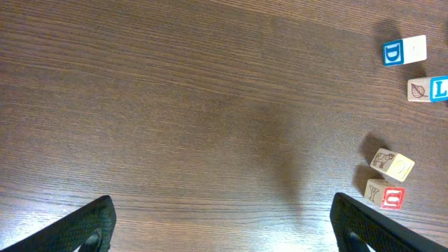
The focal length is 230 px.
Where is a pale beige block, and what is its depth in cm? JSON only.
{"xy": [417, 84], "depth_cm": 29.6}
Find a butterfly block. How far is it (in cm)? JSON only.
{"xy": [390, 163], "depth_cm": 29.4}
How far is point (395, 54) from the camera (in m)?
0.281
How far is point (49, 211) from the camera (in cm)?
27.8
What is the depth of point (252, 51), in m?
0.280
